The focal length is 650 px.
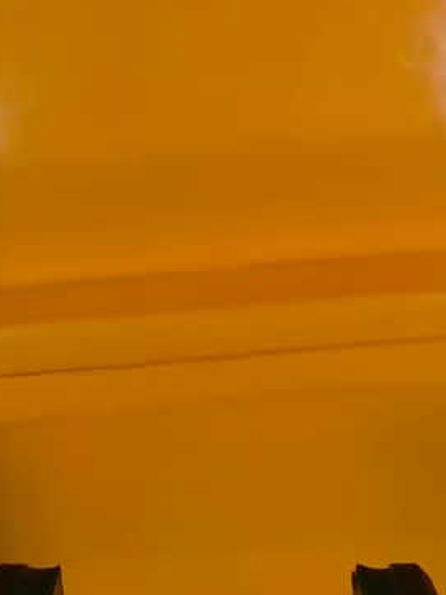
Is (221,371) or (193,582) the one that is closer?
(221,371)

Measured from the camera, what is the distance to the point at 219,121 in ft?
0.831

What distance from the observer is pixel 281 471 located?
10.80 inches

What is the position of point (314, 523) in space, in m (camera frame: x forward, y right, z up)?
(0.278, 0.039, -0.096)

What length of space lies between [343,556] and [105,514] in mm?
103

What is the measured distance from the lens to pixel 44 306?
8.94 inches

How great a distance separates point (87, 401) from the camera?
20.2 centimetres

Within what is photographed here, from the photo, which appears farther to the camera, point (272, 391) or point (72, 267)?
point (72, 267)

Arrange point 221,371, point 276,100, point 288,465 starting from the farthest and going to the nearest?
point 288,465, point 276,100, point 221,371

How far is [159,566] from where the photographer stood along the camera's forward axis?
0.278 m

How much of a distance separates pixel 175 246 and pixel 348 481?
0.123 metres

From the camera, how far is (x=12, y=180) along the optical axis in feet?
0.834

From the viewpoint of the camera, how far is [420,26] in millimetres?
251

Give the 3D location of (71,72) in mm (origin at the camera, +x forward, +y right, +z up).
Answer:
(249, -60, 88)

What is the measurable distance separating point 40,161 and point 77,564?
170 mm

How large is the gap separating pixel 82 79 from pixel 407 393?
18.3 cm

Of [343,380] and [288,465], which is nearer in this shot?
[343,380]

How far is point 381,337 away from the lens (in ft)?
0.667

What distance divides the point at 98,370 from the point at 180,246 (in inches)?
3.01

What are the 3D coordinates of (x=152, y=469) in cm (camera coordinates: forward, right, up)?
(27.2, -2.9, -7.2)

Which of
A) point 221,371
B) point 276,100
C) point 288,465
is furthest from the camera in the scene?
point 288,465

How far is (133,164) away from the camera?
254 mm

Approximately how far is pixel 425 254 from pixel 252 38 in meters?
0.111
